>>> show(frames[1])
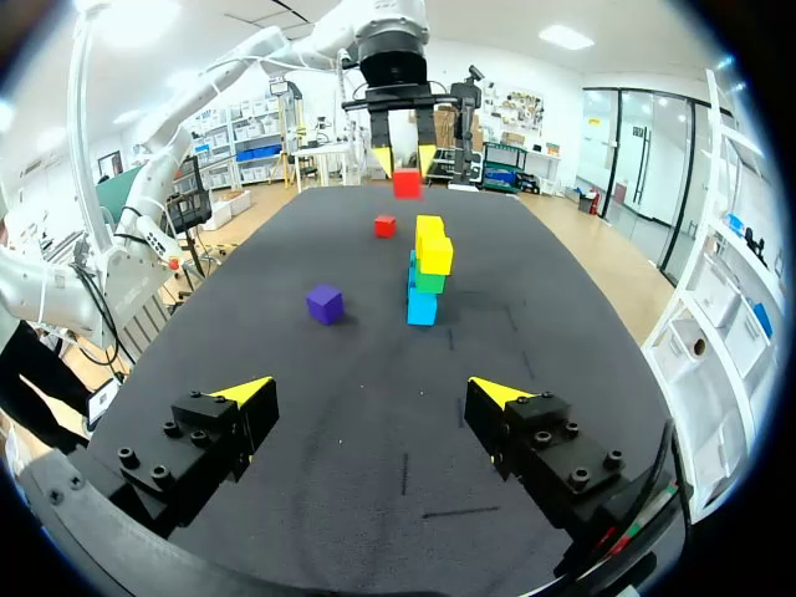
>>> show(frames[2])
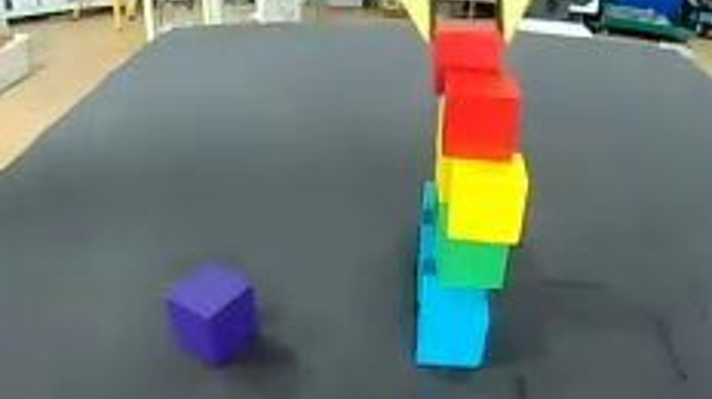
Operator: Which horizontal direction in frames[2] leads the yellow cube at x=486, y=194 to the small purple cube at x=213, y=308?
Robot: Left
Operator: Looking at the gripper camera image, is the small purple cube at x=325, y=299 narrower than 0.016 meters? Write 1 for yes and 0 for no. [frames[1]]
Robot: 0
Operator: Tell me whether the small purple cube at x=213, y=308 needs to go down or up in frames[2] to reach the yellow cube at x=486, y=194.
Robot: Up
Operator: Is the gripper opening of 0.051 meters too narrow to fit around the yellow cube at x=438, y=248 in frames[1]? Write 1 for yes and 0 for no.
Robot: 0
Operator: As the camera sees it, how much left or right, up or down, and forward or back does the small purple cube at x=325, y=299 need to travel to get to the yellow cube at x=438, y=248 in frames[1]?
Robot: 0.118 meters right, 0.051 meters up, 0.030 meters back
